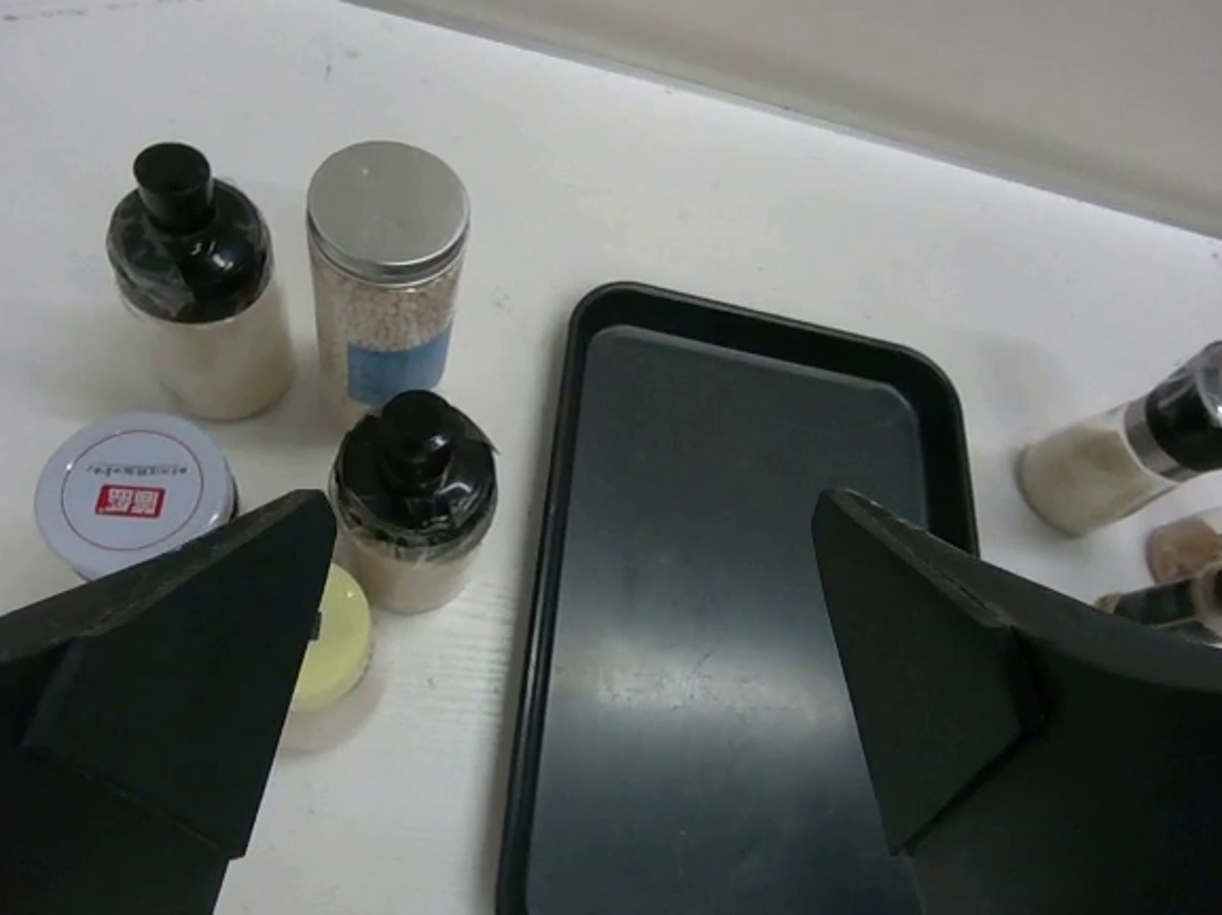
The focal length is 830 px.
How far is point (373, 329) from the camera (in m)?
0.323
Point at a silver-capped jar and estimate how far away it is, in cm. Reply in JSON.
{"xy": [386, 276], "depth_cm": 29.4}
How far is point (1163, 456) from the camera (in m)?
0.424
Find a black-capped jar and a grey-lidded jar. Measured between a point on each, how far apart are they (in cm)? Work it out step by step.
Black-capped jar: pixel (418, 503), depth ~ 29.2 cm
Grey-lidded jar: pixel (136, 496), depth ~ 28.5 cm
Offset across the image ~ 9.7 cm
Depth offset = 29.2 - 28.5 = 0.7 cm
Distance = sqrt(offset across the image**2 + depth offset**2) = sqrt(9.7**2 + 0.7**2) = 9.7 cm
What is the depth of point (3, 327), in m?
0.394
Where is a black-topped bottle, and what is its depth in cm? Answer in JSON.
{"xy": [195, 280], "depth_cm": 30.9}
